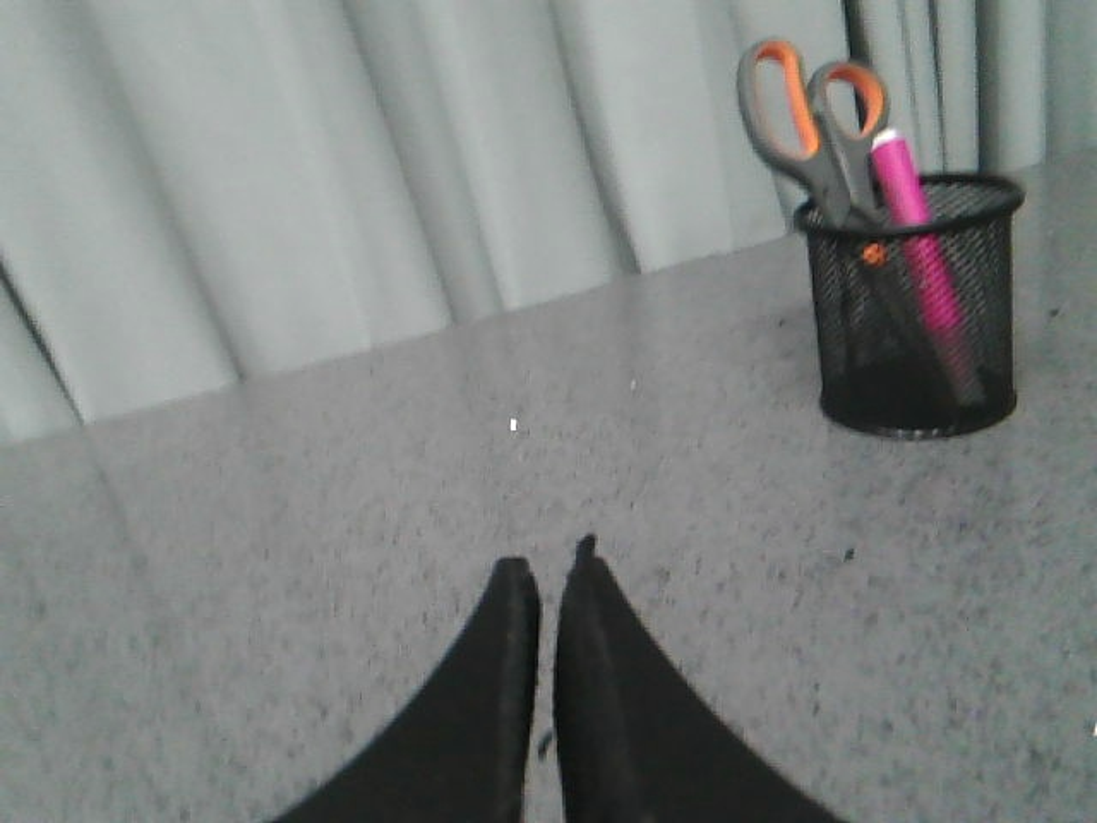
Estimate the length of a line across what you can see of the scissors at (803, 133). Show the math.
Real size ≈ 5.9 cm
Edge pixels: (746, 130), (873, 137)
Apparent size = √((873 − 746)² + (137 − 130)²) = 127 px
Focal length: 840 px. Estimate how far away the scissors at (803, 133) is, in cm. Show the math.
Depth = focal length × real size ÷ apparent size = 840 × 5.9 ÷ 127 = 39.0 cm
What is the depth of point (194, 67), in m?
0.546
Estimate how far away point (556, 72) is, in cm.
60.0
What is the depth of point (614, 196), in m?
0.652
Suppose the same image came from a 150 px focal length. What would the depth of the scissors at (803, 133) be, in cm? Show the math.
Depth = focal length × real size ÷ apparent size = 150 × 5.9 ÷ 127 = 7.0 cm
